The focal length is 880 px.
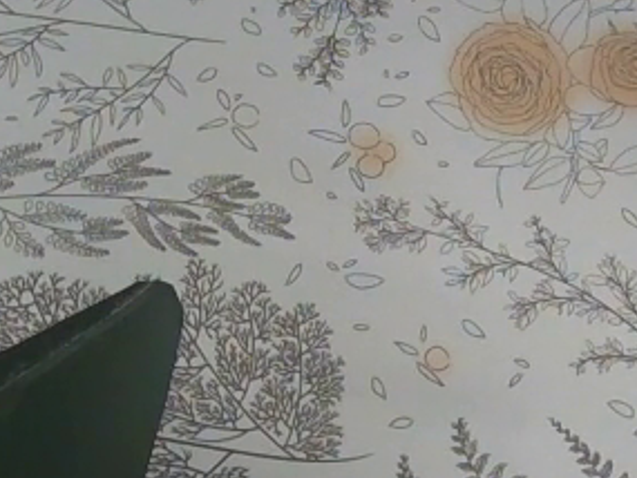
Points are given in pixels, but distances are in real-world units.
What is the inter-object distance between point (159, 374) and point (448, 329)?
0.437 feet

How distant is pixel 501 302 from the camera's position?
10.39 inches

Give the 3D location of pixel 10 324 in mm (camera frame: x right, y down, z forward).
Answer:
(-87, 24, 264)

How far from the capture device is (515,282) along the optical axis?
0.265m

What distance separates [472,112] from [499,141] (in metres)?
0.013

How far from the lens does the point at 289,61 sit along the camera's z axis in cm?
27.7

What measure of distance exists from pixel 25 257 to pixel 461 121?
0.447 ft

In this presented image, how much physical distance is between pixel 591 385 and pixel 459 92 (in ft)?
0.327

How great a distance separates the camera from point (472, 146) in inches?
10.71

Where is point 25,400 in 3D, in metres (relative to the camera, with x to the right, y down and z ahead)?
(-0.032, 0.018, 0.102)

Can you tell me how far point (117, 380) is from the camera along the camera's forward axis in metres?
0.129

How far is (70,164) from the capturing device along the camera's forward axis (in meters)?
0.272

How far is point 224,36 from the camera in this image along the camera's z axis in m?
0.278

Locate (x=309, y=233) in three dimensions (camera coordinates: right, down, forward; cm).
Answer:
(-0.2, -0.2, 26.8)

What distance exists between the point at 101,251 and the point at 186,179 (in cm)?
3.2

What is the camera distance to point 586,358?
0.261 m

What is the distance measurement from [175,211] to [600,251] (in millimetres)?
130

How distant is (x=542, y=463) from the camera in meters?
0.256
